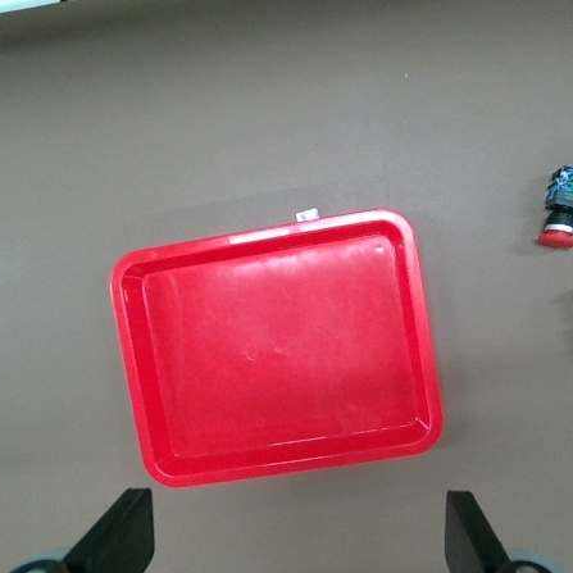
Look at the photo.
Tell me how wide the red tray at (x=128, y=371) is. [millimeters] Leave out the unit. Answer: 331
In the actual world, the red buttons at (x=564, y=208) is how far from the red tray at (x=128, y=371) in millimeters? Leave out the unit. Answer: 492
